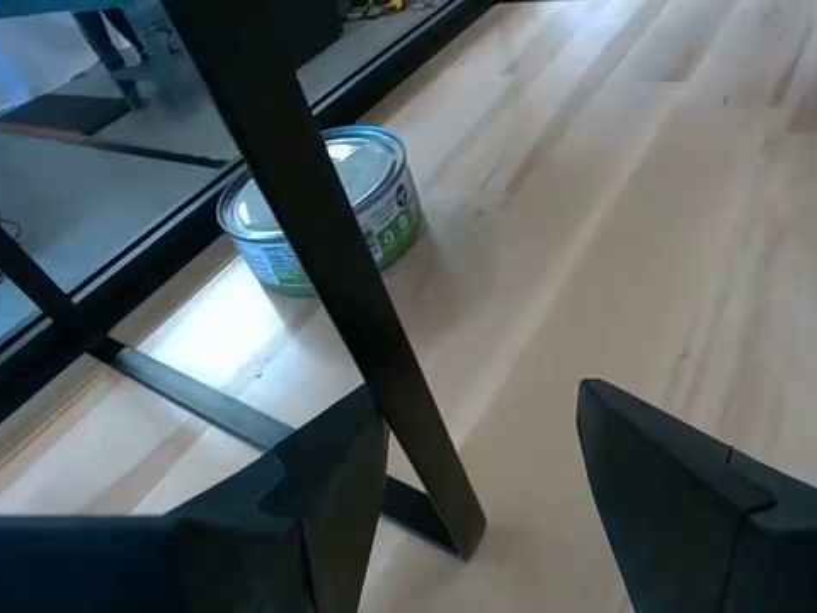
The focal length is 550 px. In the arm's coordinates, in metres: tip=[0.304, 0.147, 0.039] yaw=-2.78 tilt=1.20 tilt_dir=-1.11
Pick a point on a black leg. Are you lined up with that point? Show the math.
Black leg: pixel (339, 273)
Spot straight below the gripper: (530, 528)
Error right in the picture ≈ -0.014 m
Error up in the picture ≈ -0.008 m (as if seen from straight overhead; perspective puts the point's pixel above the landing spot)
Picture right, in the arm's axes = (cos(yaw), sin(yaw)) = (cos(-2.78), sin(-2.78)) = (-0.935, -0.354)
Picture up, in the arm's axes = (-sin(yaw), cos(yaw)) = (0.354, -0.935)
Move = error right · picture right + error up · picture up = -0.014 · (-0.935, -0.354) + (-0.008) · (0.354, -0.935) = (0.010, 0.012) m
Target = tip + move = (0.304, 0.147) + (0.010, 0.012) = (0.314, 0.159) m
Length of the move = √(0.010² + 0.012²) = 0.016 m
Lined up (within 0.02 m)? 0.016 < 0.02, so yes
